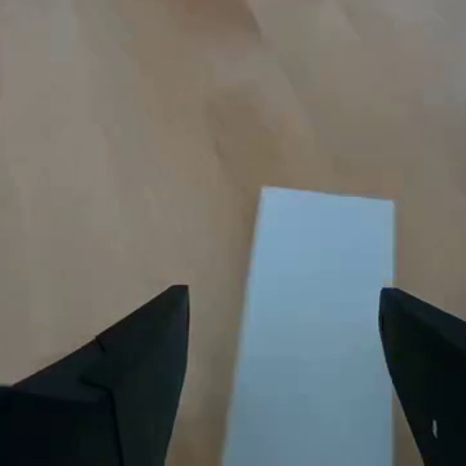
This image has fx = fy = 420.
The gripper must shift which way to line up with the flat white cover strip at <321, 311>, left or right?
right

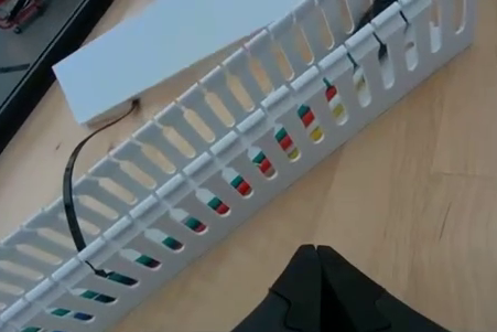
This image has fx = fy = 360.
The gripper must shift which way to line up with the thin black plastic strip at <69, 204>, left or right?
left

